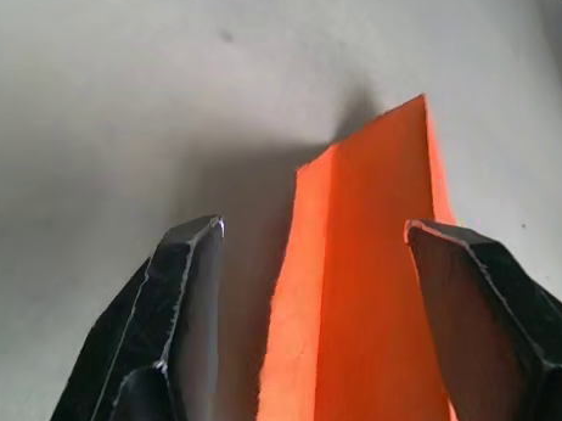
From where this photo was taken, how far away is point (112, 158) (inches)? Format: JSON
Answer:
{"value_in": 4.7}
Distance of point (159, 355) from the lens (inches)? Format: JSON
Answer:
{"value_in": 2.5}
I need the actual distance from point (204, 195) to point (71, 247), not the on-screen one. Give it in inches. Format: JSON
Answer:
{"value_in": 1.5}
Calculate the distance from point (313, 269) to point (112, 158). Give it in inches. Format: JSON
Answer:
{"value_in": 2.6}
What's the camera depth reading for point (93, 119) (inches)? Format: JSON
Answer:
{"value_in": 4.7}
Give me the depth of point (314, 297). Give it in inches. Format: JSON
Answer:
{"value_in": 5.7}
